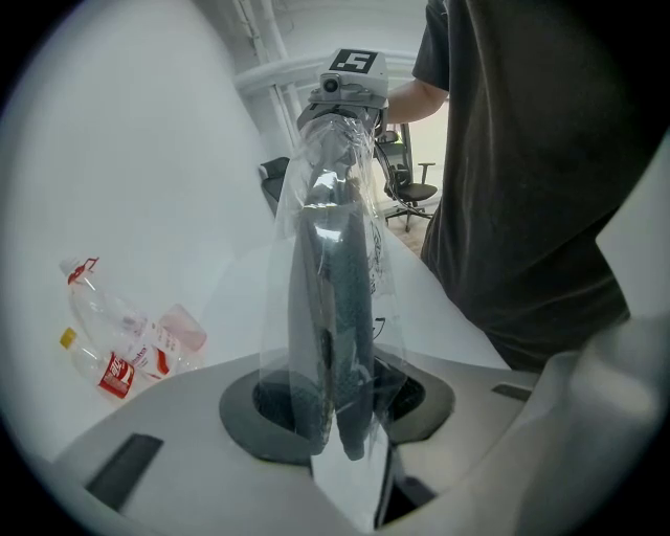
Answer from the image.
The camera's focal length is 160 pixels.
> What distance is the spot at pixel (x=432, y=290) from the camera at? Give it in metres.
0.261 m
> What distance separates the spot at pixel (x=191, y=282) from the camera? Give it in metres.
0.351 m
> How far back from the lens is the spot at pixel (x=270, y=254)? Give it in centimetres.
53.7 cm
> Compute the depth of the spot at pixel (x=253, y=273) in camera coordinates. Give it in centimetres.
47.0 cm
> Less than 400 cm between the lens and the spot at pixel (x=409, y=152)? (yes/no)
yes
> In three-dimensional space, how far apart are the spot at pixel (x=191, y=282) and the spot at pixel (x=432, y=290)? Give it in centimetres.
58.8 cm
